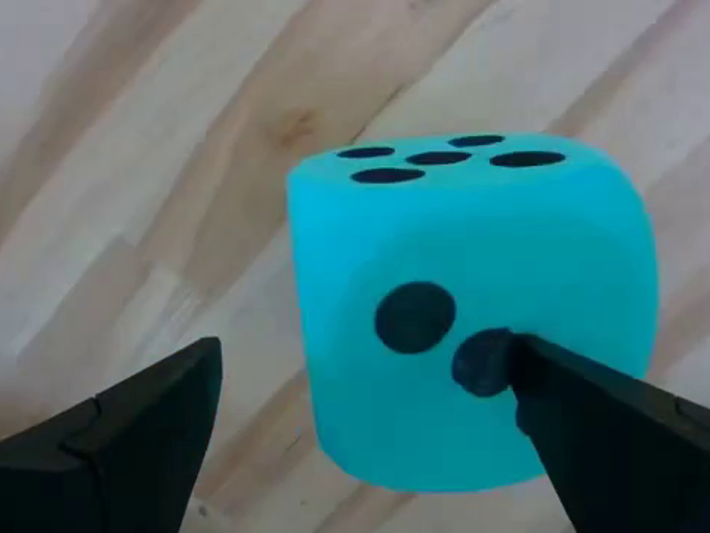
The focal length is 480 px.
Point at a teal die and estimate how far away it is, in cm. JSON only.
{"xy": [469, 234], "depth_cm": 9.3}
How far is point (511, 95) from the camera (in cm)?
15.9
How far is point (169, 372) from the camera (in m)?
0.085
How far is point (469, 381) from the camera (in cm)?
10.4
